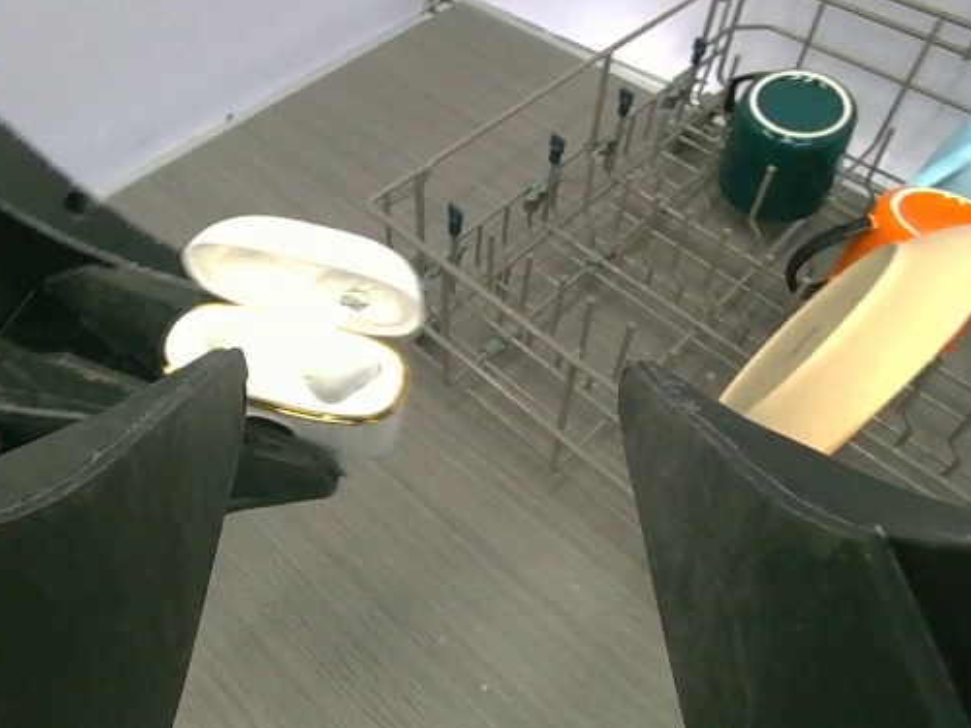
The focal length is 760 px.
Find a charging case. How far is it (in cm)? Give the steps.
Pixel: (316, 295)
Endpoints: (187, 312), (405, 360)
Apparent span = √((405 − 187)² + (360 − 312)²) = 223 px
Actual span ≈ 5.0 cm
Distance = focal length × actual span ÷ apparent span = 760 × 5.0 ÷ 223 = 17.0 cm
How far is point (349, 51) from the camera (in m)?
0.890
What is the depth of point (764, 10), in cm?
66.7
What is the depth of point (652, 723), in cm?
39.8
